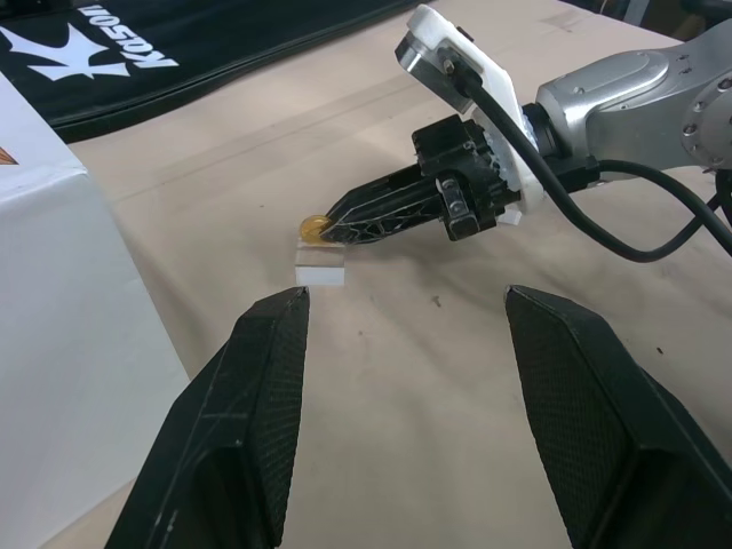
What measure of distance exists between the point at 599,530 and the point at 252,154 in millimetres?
354

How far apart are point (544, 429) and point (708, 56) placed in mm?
219

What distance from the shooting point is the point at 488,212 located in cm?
23.7

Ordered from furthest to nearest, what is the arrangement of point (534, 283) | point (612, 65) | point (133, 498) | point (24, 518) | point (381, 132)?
point (381, 132) > point (534, 283) > point (612, 65) > point (24, 518) > point (133, 498)

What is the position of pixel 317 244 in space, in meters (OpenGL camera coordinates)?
(-0.031, 0.019, -0.281)

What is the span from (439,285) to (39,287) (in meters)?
0.20

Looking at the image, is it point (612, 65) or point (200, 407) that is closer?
point (200, 407)

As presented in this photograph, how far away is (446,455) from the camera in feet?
0.68

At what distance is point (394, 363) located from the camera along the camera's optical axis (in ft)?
0.79

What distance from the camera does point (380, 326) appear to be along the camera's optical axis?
256 mm

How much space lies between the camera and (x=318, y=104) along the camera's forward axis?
42.5 centimetres

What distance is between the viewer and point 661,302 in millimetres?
277

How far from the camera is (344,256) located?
0.948 feet

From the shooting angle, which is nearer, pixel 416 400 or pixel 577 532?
pixel 577 532

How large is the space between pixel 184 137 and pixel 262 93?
0.317 feet

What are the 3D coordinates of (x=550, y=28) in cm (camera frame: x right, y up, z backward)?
(23.3, 31.5, -57.5)

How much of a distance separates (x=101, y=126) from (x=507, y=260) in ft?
1.12

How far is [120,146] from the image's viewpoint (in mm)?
372

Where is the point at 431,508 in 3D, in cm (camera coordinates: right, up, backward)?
(2.7, -9.8, -18.9)

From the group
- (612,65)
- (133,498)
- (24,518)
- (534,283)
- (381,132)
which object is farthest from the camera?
(381,132)

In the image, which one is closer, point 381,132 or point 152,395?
point 152,395

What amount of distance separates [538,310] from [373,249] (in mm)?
212

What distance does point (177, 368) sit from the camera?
0.19m
